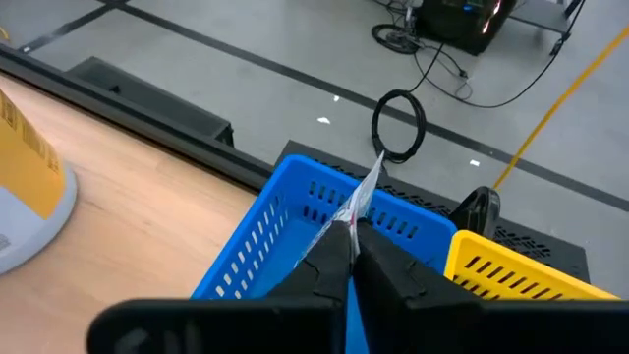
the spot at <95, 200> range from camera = 234 millimetres
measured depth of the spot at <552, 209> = 1400 millimetres
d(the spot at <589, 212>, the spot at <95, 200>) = 1836 millimetres
